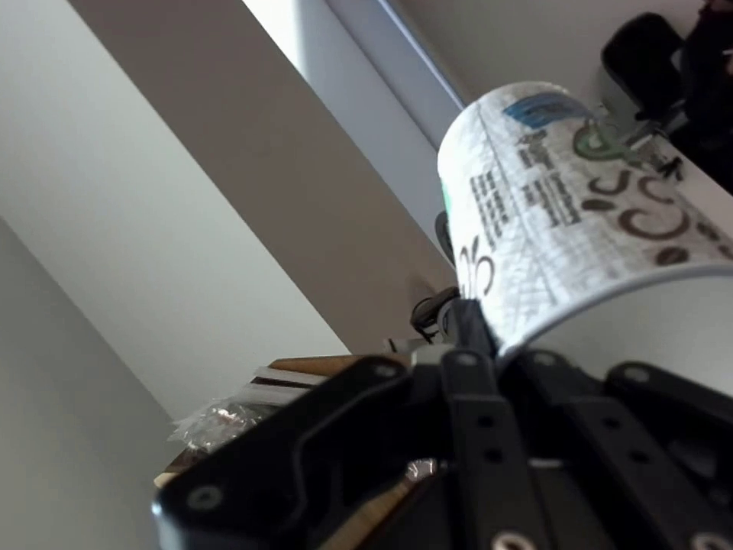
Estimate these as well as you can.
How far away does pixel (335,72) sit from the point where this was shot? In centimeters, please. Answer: 235cm
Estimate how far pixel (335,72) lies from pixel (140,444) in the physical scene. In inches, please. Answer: 70in
